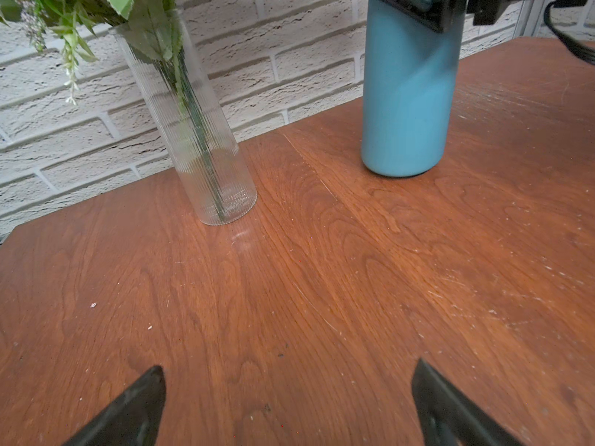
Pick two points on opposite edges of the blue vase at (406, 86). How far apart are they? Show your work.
Physical size ≈ 9.1 cm
Edge pixels: (363, 84), (454, 90)
Size in the image = √((454 - 363)² + (90 - 84)²) = 91 px
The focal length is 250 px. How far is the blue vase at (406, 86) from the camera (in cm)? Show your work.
Depth = focal length × physical size / size in the image = 250 × 9.1 / 91 = 25.0 cm
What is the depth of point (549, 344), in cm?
16.7
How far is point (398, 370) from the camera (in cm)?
17.4
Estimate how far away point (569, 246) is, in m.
0.211
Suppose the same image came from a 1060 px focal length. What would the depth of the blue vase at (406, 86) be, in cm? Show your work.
Depth = focal length × physical size / size in the image = 1060 × 9.1 / 91 = 106.0 cm
